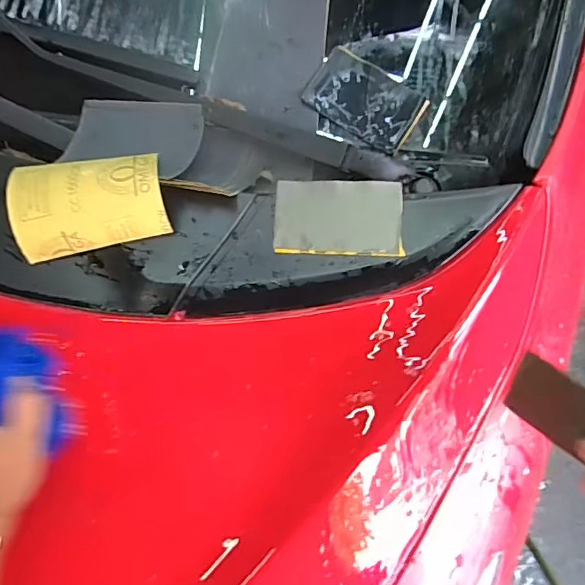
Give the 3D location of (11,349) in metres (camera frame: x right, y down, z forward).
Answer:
(-0.245, 0.049, 0.431)

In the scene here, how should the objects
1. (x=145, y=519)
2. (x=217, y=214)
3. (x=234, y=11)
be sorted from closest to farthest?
1. (x=145, y=519)
2. (x=217, y=214)
3. (x=234, y=11)

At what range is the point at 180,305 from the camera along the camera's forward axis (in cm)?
45.4

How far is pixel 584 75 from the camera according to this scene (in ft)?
1.560

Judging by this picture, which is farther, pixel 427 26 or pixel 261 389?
pixel 427 26

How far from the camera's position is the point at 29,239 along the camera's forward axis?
0.458 meters

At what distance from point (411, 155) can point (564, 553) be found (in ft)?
3.761

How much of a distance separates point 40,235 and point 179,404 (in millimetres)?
202

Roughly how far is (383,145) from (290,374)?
0.259 meters

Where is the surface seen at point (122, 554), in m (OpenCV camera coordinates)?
(-0.143, 0.220, 0.425)

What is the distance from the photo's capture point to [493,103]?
1.702 ft

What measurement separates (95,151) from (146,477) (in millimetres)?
336

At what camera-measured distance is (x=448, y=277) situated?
1.517ft

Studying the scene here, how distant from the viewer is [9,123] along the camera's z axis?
542 millimetres

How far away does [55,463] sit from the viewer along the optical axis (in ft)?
1.356

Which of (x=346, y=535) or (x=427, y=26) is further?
(x=427, y=26)

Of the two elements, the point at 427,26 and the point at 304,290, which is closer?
the point at 304,290

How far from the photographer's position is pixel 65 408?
0.425 meters

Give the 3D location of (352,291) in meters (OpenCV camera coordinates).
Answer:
(0.054, -0.001, 0.459)

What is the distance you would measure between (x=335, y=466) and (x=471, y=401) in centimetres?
14.1

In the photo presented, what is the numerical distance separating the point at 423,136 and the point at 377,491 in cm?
35.1

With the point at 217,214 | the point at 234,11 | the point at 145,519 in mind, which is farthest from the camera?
the point at 234,11

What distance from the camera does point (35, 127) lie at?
0.542 m
